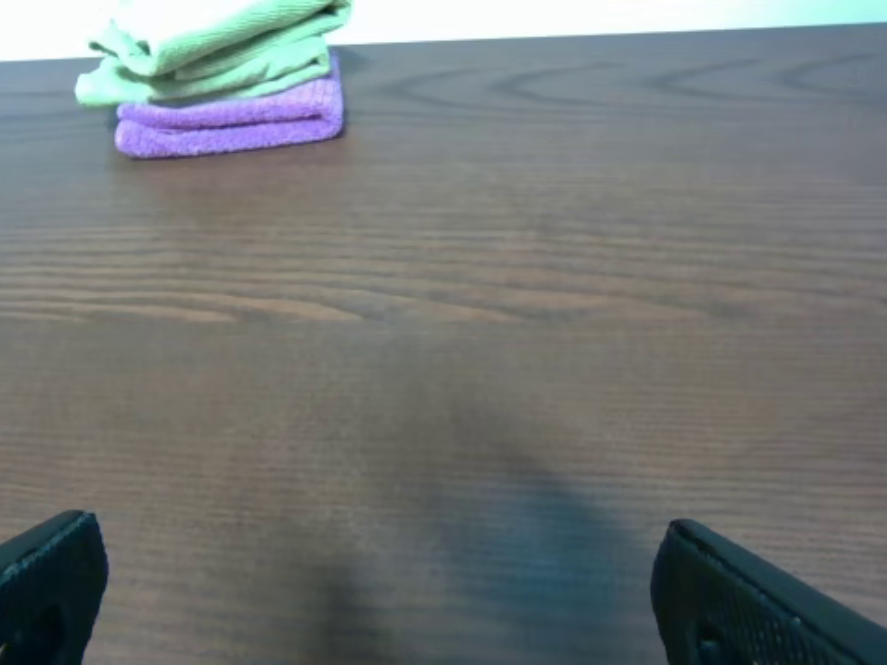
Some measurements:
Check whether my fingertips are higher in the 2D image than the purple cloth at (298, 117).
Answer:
No.
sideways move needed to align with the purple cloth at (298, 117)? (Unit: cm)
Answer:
Probably 5.2cm left.
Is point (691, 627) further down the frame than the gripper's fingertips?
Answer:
Yes.
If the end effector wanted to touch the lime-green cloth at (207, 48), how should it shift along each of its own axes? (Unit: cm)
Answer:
Move 10.6cm left, 6.8cm up and 34.8cm forward.
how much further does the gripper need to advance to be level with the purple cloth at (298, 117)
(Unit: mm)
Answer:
Roughly 357mm.
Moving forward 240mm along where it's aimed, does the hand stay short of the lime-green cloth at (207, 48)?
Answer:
yes
